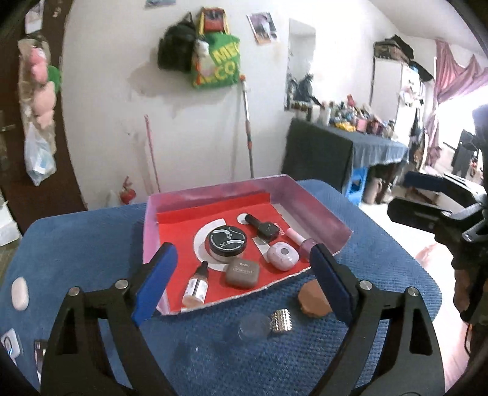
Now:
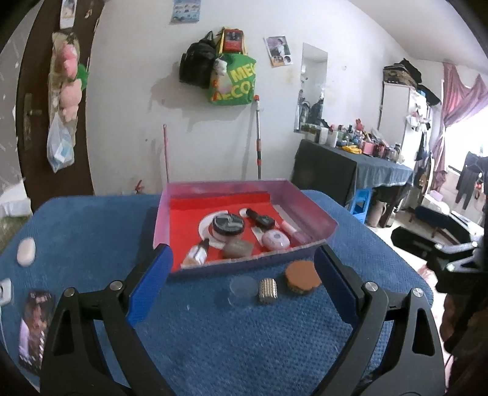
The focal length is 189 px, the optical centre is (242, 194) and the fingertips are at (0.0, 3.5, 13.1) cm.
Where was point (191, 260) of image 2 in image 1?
[191, 298]
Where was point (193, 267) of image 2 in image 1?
[194, 309]
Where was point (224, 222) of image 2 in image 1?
[223, 239]
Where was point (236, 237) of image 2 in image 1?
[237, 256]
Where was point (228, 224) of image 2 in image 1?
[228, 242]
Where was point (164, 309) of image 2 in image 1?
[172, 354]
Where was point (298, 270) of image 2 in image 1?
[312, 294]
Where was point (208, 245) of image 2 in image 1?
[207, 270]
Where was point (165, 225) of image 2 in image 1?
[154, 244]
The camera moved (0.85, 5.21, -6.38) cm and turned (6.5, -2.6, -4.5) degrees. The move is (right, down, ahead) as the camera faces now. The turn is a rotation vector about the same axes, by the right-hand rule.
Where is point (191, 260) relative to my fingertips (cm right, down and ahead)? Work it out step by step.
In image 1: (191, 298)
Lens distortion: too large to triangulate
Estimated depth ≈ 25.5 cm
Right of the camera ≈ -7.4 cm
Down from the camera ≈ 9.6 cm
From the fingertips = (right, down, depth) − fingertips = (-7.4, 9.6, 25.5) − (0.0, 3.5, 13.1) = (-7.4, 6.1, 12.4) cm
Between the fingers? no
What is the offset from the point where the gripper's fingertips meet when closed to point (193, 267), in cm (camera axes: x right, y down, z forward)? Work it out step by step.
In image 1: (194, 309)
Lens distortion: too large to triangulate
Estimated depth ≈ 23.6 cm
Right of the camera ≈ -6.7 cm
Down from the camera ≈ 9.9 cm
From the fingertips = (right, down, depth) − fingertips = (-6.7, 9.9, 23.6) − (0.0, 3.5, 13.1) = (-6.7, 6.4, 10.5) cm
Between the fingers? no
